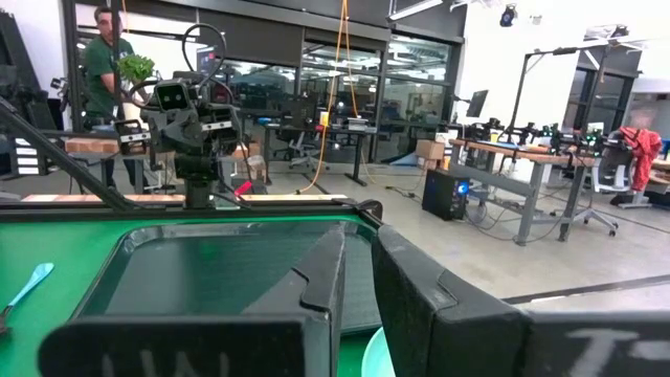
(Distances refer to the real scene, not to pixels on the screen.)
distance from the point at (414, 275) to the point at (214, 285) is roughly 0.45 metres
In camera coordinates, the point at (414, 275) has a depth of 0.07 metres.
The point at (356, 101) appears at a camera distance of 4.82 metres.
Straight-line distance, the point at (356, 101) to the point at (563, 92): 2.74 metres.
